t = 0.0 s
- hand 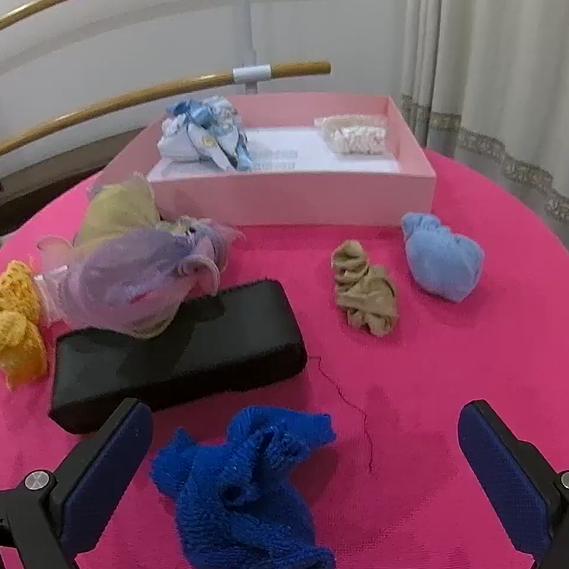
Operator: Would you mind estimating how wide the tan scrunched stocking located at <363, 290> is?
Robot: 35 mm, roughly.
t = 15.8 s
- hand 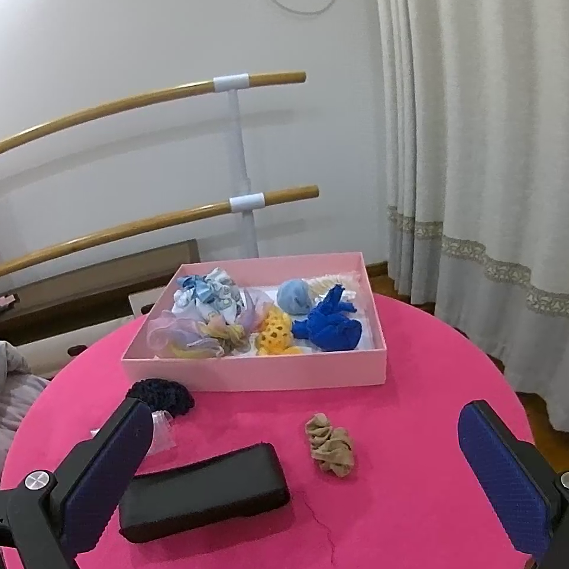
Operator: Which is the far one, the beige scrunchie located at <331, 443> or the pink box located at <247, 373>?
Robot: the pink box
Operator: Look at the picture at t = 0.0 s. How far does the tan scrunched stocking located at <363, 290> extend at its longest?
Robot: Best guess, 53 mm.
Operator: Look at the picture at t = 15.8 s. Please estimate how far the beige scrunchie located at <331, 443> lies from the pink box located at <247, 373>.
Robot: roughly 124 mm
